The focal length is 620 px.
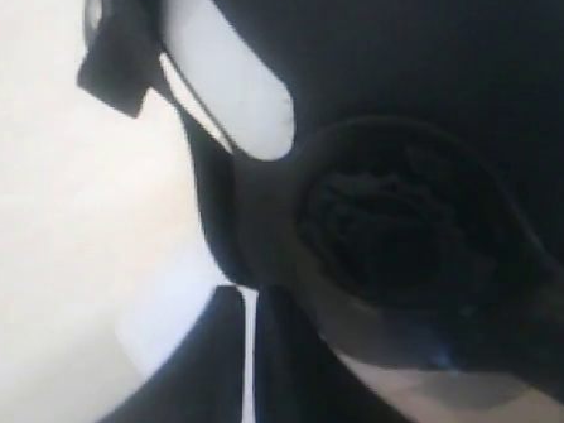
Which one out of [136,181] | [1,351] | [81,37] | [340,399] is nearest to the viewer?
[340,399]

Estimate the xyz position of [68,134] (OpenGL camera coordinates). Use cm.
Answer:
(-17.1, 6.2, -49.2)

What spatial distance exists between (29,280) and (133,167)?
0.12m

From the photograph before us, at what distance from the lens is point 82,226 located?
1.473 feet

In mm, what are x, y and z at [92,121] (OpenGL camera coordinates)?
(-156, 74, -505)

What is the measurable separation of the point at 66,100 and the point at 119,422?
1.589 feet

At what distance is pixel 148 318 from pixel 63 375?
0.209ft

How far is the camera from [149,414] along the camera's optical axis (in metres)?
0.07

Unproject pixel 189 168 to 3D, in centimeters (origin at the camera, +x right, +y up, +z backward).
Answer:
(-7.6, 3.5, -50.5)

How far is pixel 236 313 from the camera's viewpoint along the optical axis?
10.3 cm

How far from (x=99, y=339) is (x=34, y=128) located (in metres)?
0.19

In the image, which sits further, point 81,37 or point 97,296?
point 81,37

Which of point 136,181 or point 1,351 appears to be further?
point 136,181

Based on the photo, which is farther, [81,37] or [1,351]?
[81,37]

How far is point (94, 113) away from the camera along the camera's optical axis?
1.675ft

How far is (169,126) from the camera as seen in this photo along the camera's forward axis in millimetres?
524

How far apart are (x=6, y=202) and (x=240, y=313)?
1.278 ft

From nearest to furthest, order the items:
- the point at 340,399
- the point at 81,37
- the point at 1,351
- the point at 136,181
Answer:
the point at 340,399, the point at 1,351, the point at 136,181, the point at 81,37

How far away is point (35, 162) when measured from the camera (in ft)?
1.54

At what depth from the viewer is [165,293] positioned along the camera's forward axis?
1.430ft

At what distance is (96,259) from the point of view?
1.435ft

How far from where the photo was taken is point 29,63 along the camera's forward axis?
0.52m

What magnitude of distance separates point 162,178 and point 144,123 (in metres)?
0.06
